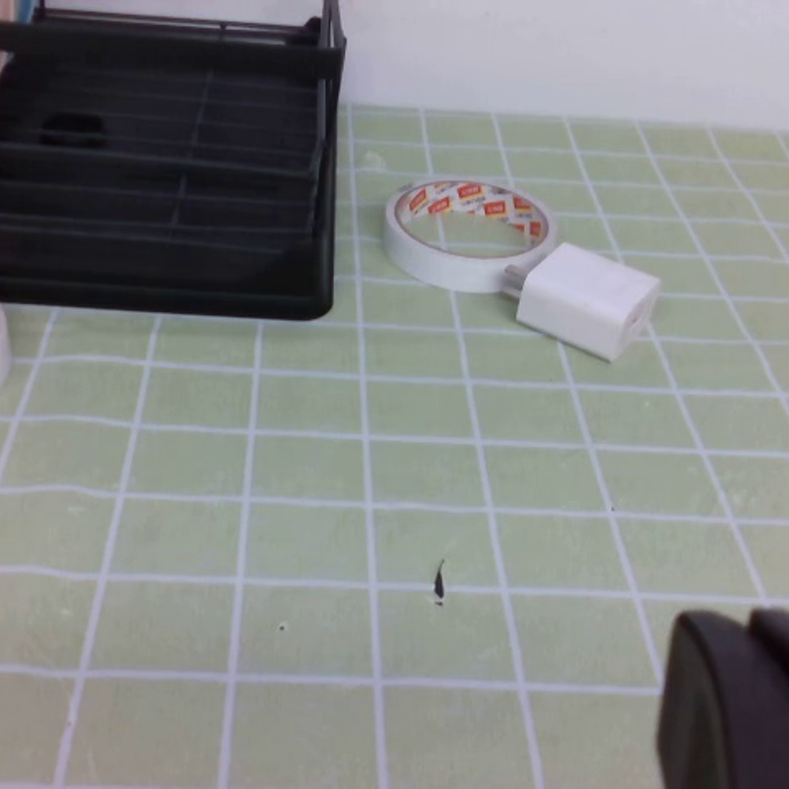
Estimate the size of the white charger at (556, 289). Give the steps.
Actual span ≈ 7.4 cm
Endpoints: (506, 269), (646, 325)
Apparent span = sqrt((646 - 506)^2 + (325 - 269)^2) = 151 px
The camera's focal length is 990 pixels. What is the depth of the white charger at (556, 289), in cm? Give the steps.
Depth = focal length * actual span / apparent span = 990 * 7.4 / 151 = 48.5 cm
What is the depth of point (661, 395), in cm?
46.4
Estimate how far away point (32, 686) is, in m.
0.326
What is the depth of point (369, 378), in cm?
45.6
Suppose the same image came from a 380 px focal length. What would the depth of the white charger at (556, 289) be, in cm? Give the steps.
Depth = focal length * actual span / apparent span = 380 * 7.4 / 151 = 18.6 cm
